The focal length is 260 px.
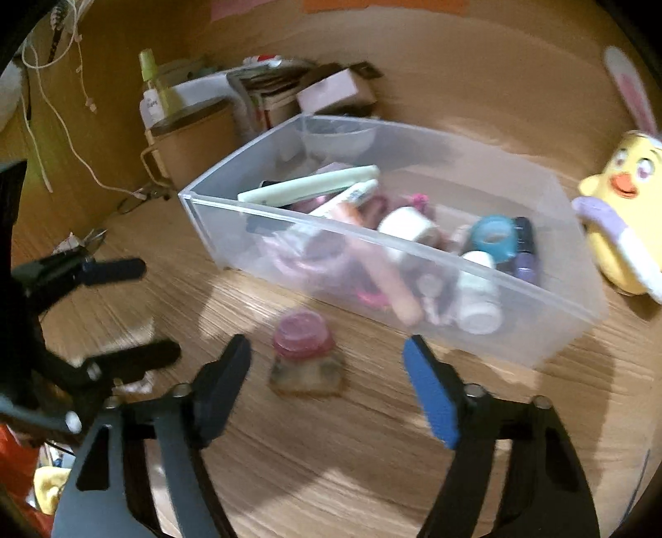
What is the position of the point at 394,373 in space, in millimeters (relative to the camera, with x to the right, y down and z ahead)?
(40, 58, 139)

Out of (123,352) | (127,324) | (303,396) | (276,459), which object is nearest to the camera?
(123,352)

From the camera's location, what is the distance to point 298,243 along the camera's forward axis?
132 mm

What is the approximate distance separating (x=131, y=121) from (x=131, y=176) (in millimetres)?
100

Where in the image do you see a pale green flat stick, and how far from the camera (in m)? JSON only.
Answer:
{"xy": [306, 186], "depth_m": 0.164}

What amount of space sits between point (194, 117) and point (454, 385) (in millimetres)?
270

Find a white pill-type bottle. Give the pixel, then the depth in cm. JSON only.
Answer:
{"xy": [480, 298], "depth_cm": 9.9}

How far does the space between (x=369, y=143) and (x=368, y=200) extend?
0.083 m

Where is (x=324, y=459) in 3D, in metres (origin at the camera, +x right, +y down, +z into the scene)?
(-0.001, 0.098, 0.110)

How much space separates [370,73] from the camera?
23.9 centimetres

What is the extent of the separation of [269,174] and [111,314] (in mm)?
208

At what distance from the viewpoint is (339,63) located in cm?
25.4

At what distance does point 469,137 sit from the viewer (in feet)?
0.832

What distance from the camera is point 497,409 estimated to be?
0.191 ft

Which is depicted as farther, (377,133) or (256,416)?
(377,133)

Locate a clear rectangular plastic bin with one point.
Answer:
[517,327]

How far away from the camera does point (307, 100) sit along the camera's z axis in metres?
0.246

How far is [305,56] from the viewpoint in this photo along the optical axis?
0.260 meters

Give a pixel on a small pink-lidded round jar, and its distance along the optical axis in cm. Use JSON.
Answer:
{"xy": [302, 335], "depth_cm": 14.0}

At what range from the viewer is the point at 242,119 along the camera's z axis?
238 millimetres

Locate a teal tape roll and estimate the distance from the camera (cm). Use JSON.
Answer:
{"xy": [495, 238], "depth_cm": 17.0}

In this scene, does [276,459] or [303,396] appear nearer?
[276,459]
